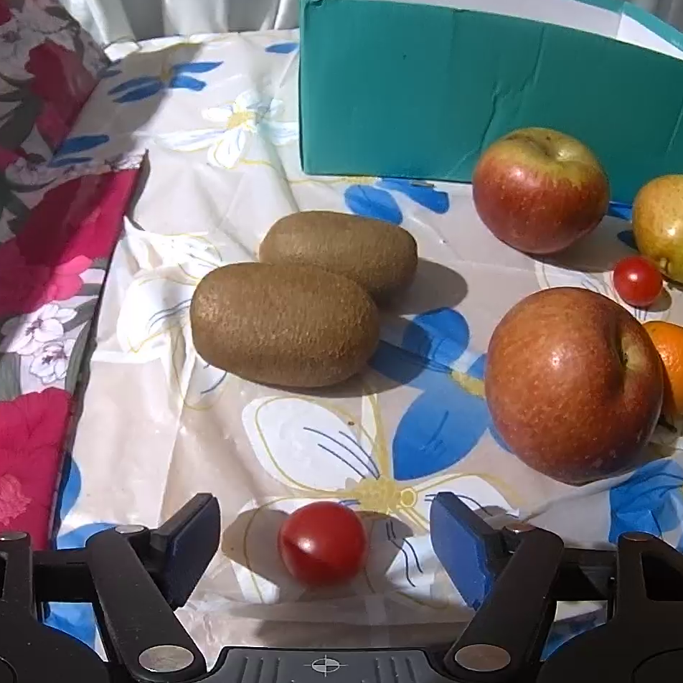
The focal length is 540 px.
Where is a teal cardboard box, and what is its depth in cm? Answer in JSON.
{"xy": [423, 59], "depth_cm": 24.3}
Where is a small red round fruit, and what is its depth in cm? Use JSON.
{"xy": [323, 545], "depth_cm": 15.1}
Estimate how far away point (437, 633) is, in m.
0.153
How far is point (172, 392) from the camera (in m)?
0.206
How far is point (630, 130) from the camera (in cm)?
26.0
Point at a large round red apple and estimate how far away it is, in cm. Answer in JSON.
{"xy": [571, 364], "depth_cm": 15.3}
